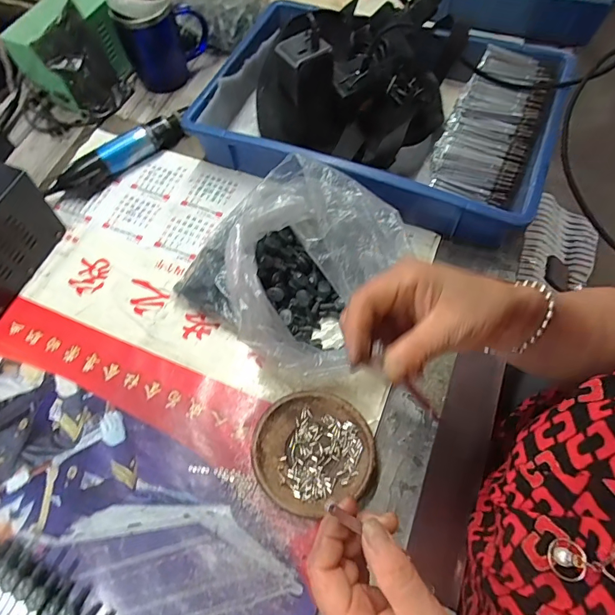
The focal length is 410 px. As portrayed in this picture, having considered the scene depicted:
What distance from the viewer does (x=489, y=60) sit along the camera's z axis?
53.0cm

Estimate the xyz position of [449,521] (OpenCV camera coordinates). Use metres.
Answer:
(0.175, 0.267, 0.523)

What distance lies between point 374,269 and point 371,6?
42.1cm

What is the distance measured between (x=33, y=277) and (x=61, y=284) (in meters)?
0.043

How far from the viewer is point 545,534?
26.4cm

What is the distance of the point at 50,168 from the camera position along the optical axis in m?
0.578

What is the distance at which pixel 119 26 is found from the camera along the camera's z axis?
55.0cm

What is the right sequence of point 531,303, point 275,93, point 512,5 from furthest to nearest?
point 512,5, point 275,93, point 531,303

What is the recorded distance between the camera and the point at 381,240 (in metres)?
0.430

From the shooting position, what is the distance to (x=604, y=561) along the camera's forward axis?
23.1cm

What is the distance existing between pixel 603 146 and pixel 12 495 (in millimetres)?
1723

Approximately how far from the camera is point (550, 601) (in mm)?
241

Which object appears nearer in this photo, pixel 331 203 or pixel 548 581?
pixel 548 581

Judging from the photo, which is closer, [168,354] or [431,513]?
[168,354]

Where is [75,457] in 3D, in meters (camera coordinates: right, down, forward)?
(-0.238, 0.154, 0.413)

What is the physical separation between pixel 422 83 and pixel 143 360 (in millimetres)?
508

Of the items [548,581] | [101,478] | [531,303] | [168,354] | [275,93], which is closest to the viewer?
[548,581]

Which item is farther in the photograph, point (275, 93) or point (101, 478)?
point (275, 93)

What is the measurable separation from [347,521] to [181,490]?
21.8 centimetres

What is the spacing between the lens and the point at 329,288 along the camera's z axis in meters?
0.455

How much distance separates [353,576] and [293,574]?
144 mm

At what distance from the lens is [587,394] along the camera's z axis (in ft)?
0.942

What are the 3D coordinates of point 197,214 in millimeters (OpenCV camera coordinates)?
(-146, -123, 537)
